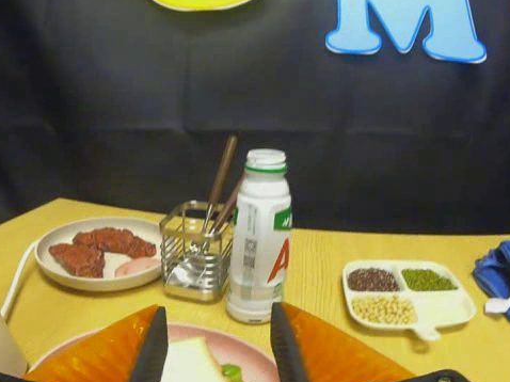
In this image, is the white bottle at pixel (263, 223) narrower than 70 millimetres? yes
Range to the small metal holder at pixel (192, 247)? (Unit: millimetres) about 391 millimetres
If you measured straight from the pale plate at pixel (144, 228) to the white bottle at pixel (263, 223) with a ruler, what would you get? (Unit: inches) about 11.7 inches
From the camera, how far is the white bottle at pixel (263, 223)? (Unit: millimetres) about 317 millimetres
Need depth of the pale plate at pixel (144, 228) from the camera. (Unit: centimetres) about 55.6 centimetres
